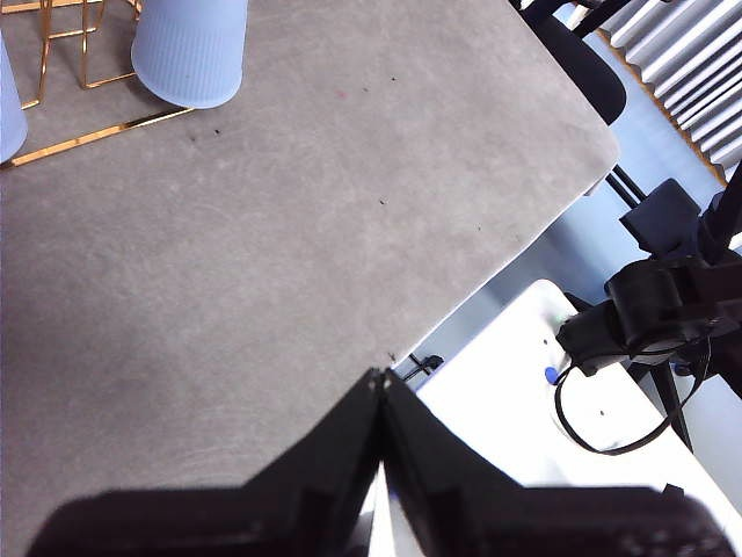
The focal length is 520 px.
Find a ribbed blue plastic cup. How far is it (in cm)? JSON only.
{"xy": [189, 41], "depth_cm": 37.1}
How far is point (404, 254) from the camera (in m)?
0.51
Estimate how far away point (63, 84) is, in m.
0.41
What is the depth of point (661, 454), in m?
0.54
